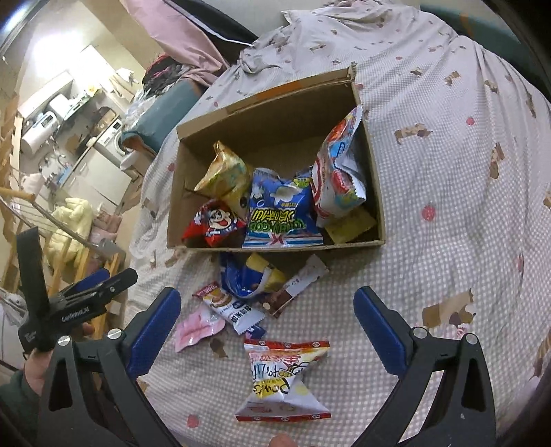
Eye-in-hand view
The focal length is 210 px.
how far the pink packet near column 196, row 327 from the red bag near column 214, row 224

About 0.157 m

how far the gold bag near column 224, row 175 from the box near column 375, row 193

About 0.184 m

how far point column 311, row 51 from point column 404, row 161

About 0.781 m

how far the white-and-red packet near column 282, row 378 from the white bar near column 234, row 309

About 0.113 m

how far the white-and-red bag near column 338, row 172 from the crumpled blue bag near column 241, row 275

About 0.159 m

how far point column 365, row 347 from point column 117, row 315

About 1.669 m

